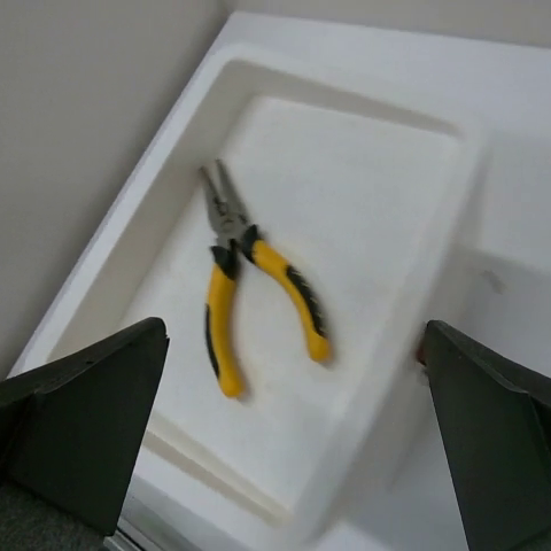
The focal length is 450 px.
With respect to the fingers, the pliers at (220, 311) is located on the left.
